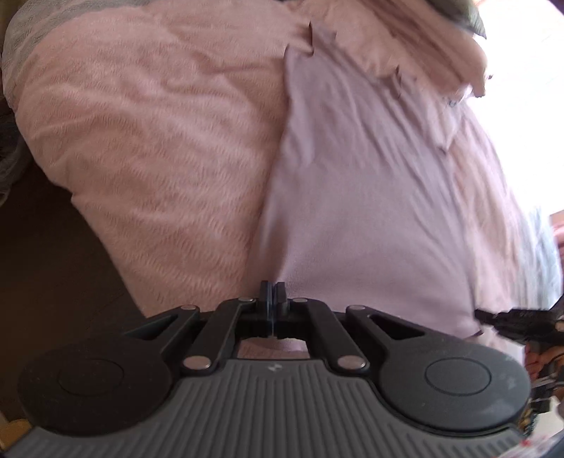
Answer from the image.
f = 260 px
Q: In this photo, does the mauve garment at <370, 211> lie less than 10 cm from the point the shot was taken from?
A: no
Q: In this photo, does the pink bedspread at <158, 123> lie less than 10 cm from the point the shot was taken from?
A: no
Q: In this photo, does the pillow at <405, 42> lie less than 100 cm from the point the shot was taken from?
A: yes
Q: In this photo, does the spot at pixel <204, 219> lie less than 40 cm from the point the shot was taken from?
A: yes
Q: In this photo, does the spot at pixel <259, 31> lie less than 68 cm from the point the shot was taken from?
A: yes
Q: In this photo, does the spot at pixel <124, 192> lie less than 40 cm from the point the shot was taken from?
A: yes
